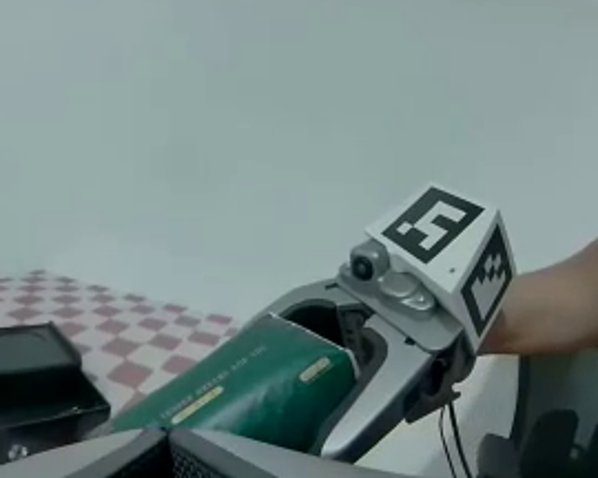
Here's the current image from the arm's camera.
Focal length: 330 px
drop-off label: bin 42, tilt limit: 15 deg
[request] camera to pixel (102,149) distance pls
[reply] 940 mm
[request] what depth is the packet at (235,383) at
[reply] 168 mm
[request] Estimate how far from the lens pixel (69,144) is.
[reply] 933 mm
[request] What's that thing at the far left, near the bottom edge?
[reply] It's a black, box-like object sitting by the checkered cloth.
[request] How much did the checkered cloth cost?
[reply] I can't tell the price of the cloth from a photo.
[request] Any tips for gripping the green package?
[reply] Close the jaws gently and evenly so you hold it firmly without crushing it.
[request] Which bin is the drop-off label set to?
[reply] The drop-off label is set to bin 42.
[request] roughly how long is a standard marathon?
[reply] About 42.2 km
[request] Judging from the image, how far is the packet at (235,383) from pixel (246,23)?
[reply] 1082 mm
